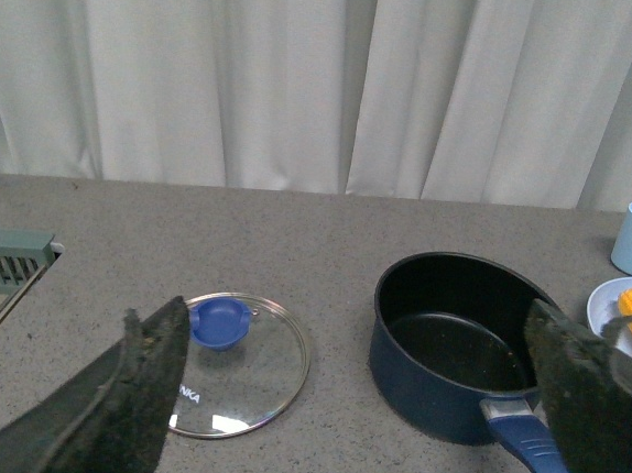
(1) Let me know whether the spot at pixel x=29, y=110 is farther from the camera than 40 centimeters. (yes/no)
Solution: yes
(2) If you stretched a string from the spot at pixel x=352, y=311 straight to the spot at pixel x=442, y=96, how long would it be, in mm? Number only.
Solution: 353
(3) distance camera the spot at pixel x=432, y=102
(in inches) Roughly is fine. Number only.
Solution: 25
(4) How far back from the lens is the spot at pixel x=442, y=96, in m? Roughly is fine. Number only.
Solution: 0.64
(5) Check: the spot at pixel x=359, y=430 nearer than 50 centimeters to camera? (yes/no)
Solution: yes
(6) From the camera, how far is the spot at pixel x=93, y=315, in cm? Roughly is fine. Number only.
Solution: 47
